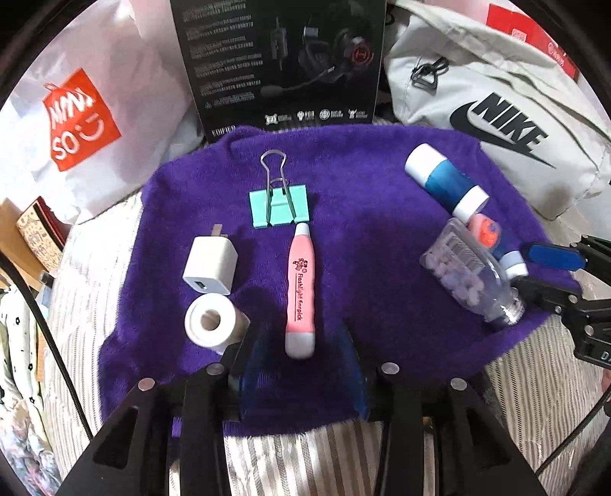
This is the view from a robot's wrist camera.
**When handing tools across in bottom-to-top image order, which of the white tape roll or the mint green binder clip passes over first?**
The white tape roll.

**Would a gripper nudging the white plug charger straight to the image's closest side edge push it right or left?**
Left.

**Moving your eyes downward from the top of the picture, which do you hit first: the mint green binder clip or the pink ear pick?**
The mint green binder clip.

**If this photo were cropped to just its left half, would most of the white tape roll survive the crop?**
Yes.

